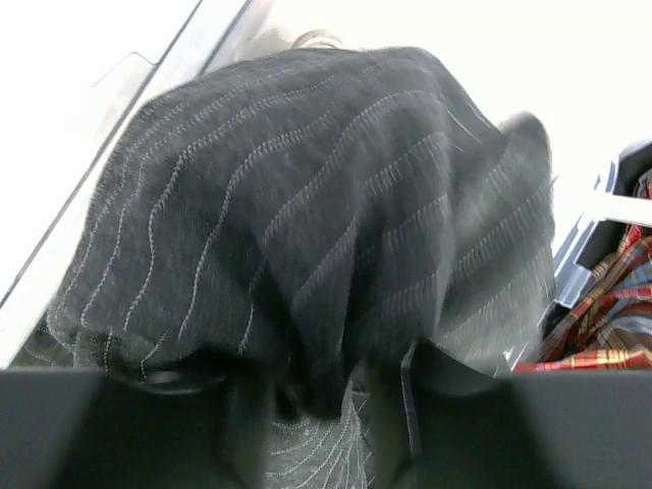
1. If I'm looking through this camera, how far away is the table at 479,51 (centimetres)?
27.5 cm
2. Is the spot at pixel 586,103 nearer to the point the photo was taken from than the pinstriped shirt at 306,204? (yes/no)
no
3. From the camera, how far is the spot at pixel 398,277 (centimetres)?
9.6 cm
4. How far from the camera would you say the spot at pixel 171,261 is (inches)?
3.7 in
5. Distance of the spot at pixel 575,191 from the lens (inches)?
16.4 in
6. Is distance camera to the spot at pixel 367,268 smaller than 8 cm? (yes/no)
no
